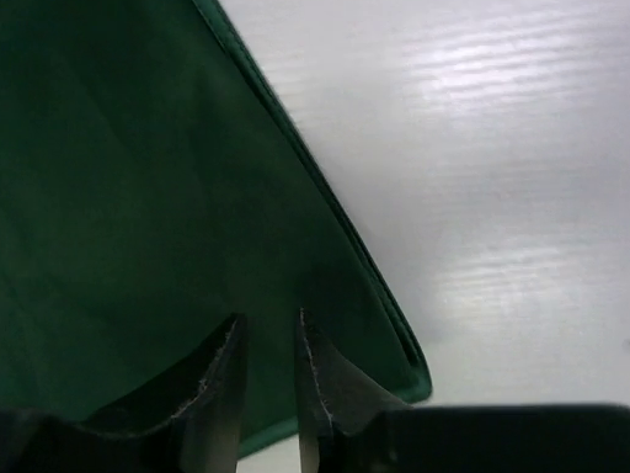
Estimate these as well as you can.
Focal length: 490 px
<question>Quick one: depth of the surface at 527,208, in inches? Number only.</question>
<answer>7.2</answer>
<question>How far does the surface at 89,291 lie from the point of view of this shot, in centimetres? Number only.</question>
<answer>20.4</answer>
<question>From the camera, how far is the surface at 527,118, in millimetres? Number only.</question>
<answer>175</answer>
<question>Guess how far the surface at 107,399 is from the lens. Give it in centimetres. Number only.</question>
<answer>21.6</answer>
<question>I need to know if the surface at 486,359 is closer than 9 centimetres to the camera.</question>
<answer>No</answer>
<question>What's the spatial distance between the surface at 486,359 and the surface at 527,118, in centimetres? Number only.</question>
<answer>9.2</answer>
